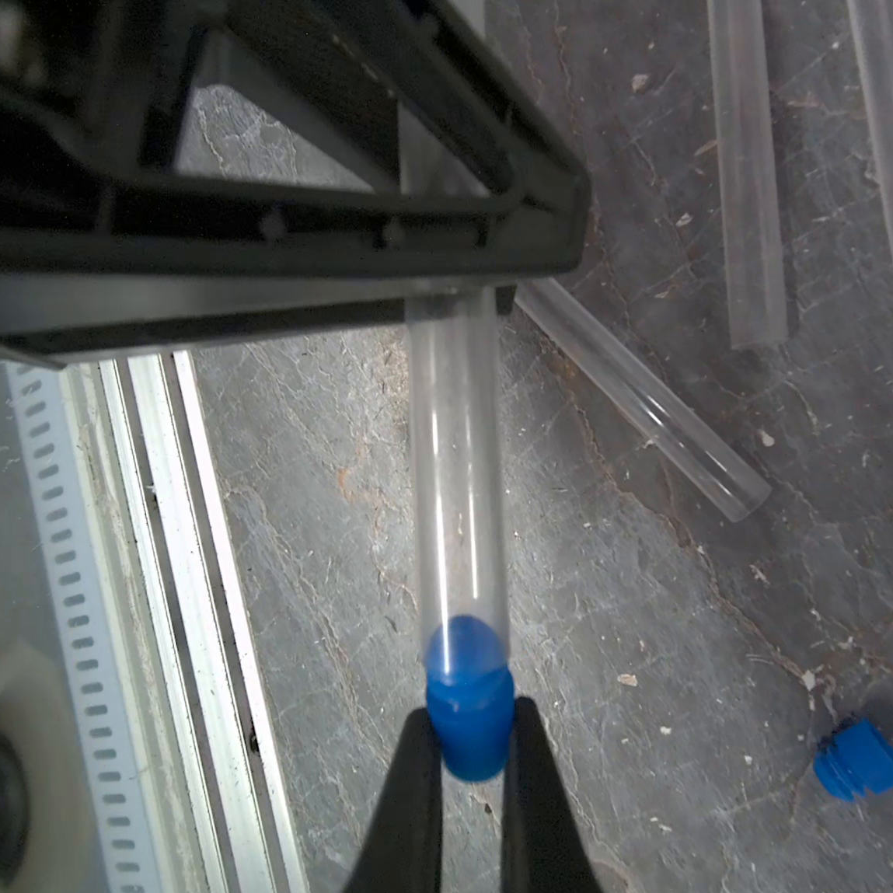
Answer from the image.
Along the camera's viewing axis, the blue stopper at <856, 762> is 15.0 centimetres out.
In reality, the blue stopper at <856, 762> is 2.1 centimetres wide.
